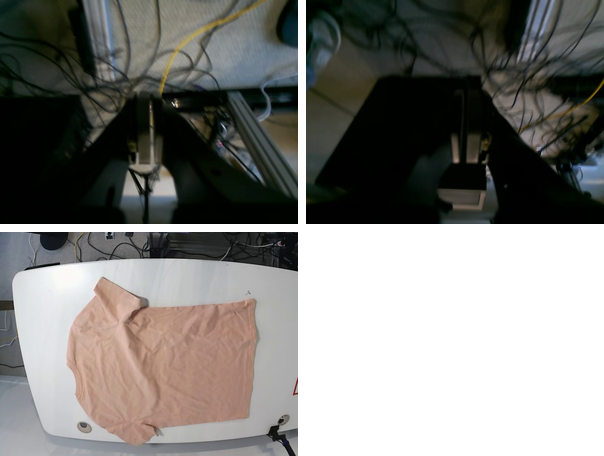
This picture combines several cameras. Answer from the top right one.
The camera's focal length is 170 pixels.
Query: Depth reading at the spot at (593, 51), in millimetres?
Result: approximately 414mm
Query: Next, the distance between the spot at (511, 72) and the spot at (554, 54). Measure in millimetres.
Result: approximately 120mm
Query: Give me the range from the camera to the spot at (554, 54). Measure in millimetres.
Result: approximately 433mm
Query: distance from camera to the spot at (601, 40), in millimetres?
Result: approximately 393mm
